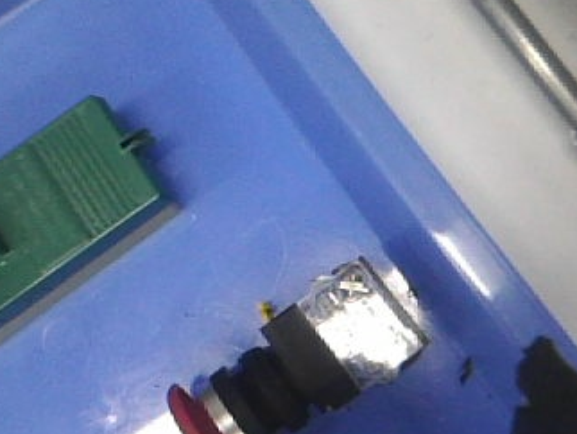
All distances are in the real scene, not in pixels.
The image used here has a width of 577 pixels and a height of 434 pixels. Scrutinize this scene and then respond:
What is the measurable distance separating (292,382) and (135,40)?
13.5 cm

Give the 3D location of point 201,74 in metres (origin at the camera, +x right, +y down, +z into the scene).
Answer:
(-0.030, -0.050, 0.307)

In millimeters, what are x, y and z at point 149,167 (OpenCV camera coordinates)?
(-45, -16, 281)

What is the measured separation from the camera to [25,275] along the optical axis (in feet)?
0.886

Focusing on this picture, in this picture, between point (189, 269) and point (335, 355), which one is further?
point (189, 269)

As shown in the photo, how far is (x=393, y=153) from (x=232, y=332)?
0.080 metres

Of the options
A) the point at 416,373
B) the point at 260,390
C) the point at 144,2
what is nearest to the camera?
the point at 260,390

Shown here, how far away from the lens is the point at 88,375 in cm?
29.5

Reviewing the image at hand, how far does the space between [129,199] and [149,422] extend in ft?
0.251

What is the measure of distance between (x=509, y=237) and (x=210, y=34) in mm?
122

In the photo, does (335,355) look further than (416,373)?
No

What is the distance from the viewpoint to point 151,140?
28.2 centimetres

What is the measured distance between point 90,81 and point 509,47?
0.142 metres

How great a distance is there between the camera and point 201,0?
31.1cm

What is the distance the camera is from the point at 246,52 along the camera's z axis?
305 mm

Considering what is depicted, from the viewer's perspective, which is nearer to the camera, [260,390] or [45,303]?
[260,390]

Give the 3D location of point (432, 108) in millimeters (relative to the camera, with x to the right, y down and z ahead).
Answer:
(48, -36, 300)

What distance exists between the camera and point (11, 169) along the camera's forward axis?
27.6 cm

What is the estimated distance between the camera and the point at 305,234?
0.294m

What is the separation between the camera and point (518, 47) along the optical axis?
27.6 centimetres

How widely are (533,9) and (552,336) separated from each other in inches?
4.32

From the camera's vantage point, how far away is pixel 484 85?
299 millimetres

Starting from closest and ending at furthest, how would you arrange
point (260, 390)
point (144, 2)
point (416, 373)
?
point (260, 390) < point (416, 373) < point (144, 2)
